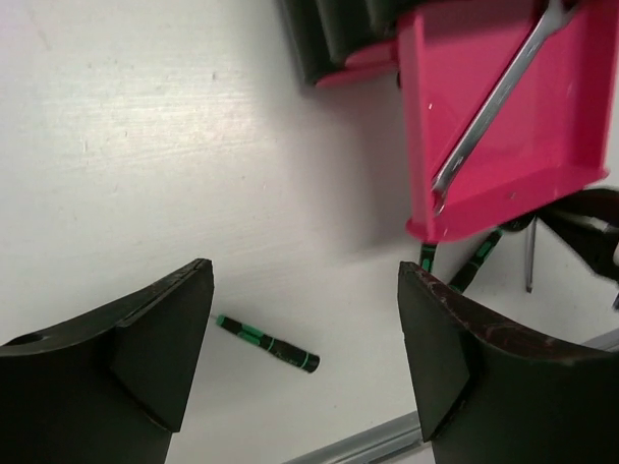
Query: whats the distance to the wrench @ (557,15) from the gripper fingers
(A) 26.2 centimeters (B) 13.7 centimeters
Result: A
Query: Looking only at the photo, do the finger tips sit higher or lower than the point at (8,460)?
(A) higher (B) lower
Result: A
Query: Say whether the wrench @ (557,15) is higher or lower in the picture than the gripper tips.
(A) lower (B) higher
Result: B
